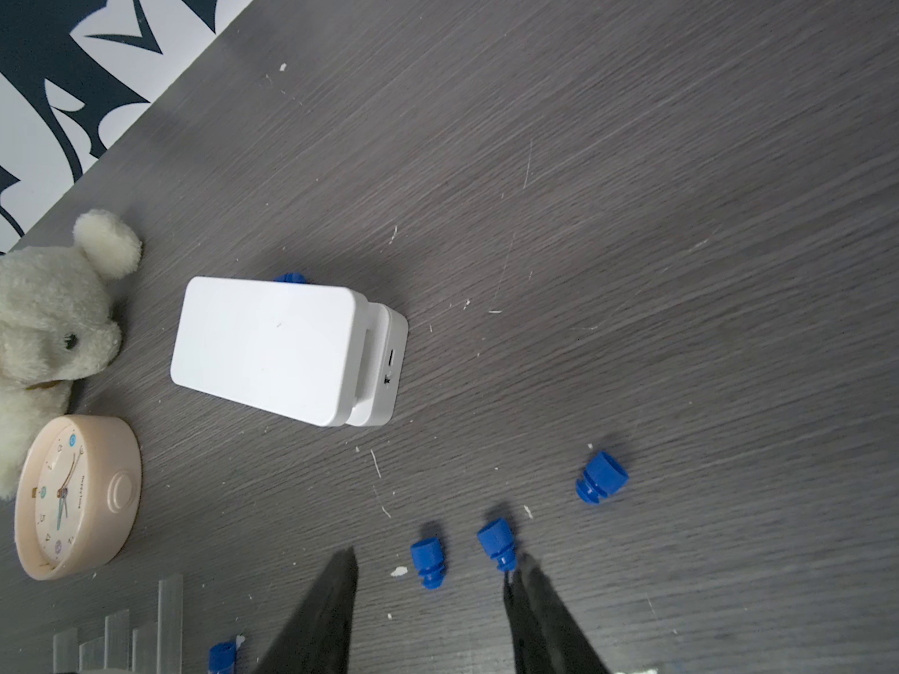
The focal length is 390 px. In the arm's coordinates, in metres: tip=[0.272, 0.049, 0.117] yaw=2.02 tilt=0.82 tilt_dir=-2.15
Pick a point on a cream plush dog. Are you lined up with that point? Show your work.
Cream plush dog: at (32, 336)
Spot straight below the gripper: (556, 505)
Error right in the picture ~ -0.386 m
Error up in the picture ~ 0.102 m
Picture right, in the arm's axes = (cos(yaw), sin(yaw)) = (cos(2.02), sin(2.02)) = (-0.434, 0.901)
Picture up, in the arm's axes = (-sin(yaw), cos(yaw)) = (-0.901, -0.434)
Move = error right * picture right + error up * picture up = -0.386 * (-0.434, 0.901) + 0.102 * (-0.901, -0.434) = (0.076, -0.392) m
Goal = tip + move = (0.272, 0.049) + (0.076, -0.392) = (0.348, -0.343) m
Length of the move = sqrt(0.076**2 + (-0.392)**2) = 0.399 m
Lined up (within 0.02 m)? 0.399 >= 0.02, so no
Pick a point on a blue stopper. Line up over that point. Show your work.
Blue stopper: at (604, 476)
Spot straight below the gripper: (556, 505)
Error right in the picture ~ 0.025 m
Error up in the picture ~ 0.015 m
Picture right, in the arm's axes = (cos(yaw), sin(yaw)) = (cos(2.02), sin(2.02)) = (-0.434, 0.901)
Picture up, in the arm's axes = (-sin(yaw), cos(yaw)) = (-0.901, -0.434)
Move = error right * picture right + error up * picture up = 0.025 * (-0.434, 0.901) + 0.015 * (-0.901, -0.434) = (-0.024, 0.016) m
Goal = tip + move = (0.272, 0.049) + (-0.024, 0.016) = (0.248, 0.065) m
Length of the move = sqrt((-0.024)**2 + 0.016**2) = 0.029 m
Already lined up (within 0.02 m)? 0.029 >= 0.02, so no
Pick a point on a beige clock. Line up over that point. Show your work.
Beige clock: at (82, 471)
Spot straight below the gripper: (556, 505)
Error right in the picture ~ -0.369 m
Error up in the picture ~ 0.003 m
Picture right, in the arm's axes = (cos(yaw), sin(yaw)) = (cos(2.02), sin(2.02)) = (-0.434, 0.901)
Picture up, in the arm's axes = (-sin(yaw), cos(yaw)) = (-0.901, -0.434)
Move = error right * picture right + error up * picture up = -0.369 * (-0.434, 0.901) + 0.003 * (-0.901, -0.434) = (0.157, -0.334) m
Goal = tip + move = (0.272, 0.049) + (0.157, -0.334) = (0.429, -0.285) m
Length of the move = sqrt(0.157**2 + (-0.334)**2) = 0.369 m
Already lined up (within 0.02 m)? 0.369 >= 0.02, so no
